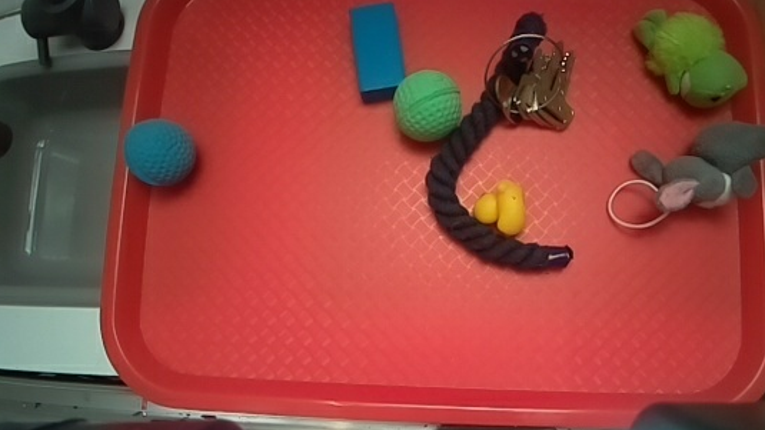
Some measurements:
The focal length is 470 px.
<question>Where in the image do you see the blue block, and how far from the camera (in millimetres)?</question>
<answer>(376,50), 298 millimeters</answer>
<question>Point to a blue ball, then give the depth in millimetres.</question>
<answer>(160,153), 279 millimeters</answer>
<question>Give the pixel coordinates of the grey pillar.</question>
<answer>I can't find the grey pillar in this picture.</answer>
<question>Where in the image do you see a red tray, and how far from the camera (in millimetres)?</question>
<answer>(421,345), 291 millimeters</answer>
